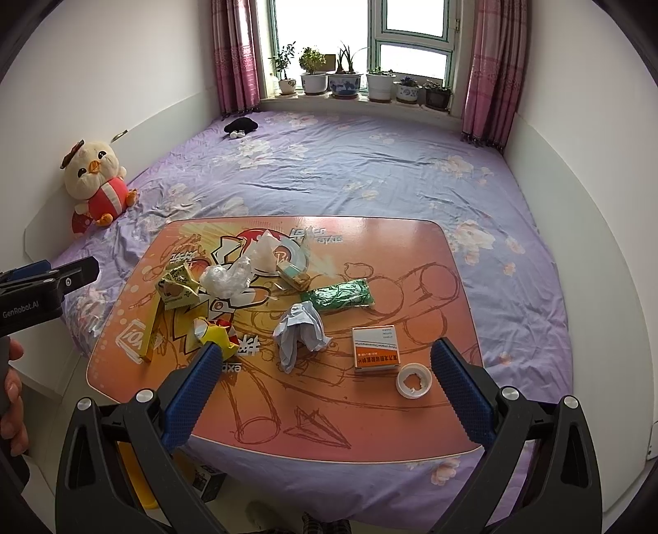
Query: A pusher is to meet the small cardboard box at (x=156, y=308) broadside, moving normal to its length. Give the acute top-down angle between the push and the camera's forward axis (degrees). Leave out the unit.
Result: 80
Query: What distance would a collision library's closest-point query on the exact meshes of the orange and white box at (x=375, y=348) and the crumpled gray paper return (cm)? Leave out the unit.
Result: 2.6
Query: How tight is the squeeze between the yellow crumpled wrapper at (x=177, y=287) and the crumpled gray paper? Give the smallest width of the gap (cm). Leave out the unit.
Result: 12.5
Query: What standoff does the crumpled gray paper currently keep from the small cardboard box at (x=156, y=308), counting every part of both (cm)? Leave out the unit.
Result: 17.7
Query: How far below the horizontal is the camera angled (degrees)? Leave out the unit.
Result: 47
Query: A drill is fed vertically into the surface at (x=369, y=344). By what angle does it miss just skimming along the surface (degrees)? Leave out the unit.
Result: 89
